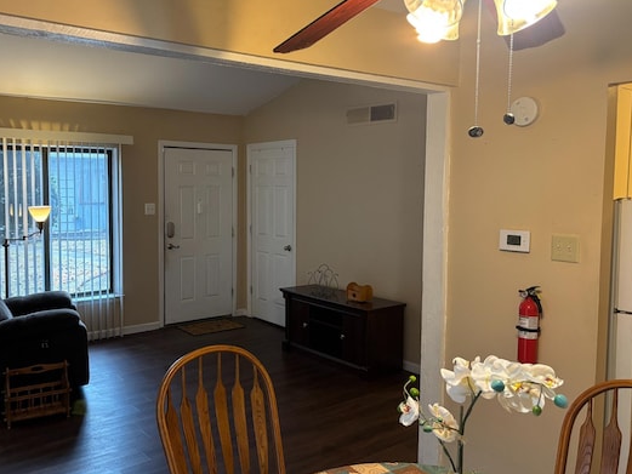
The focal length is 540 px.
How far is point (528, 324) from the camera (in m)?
2.363
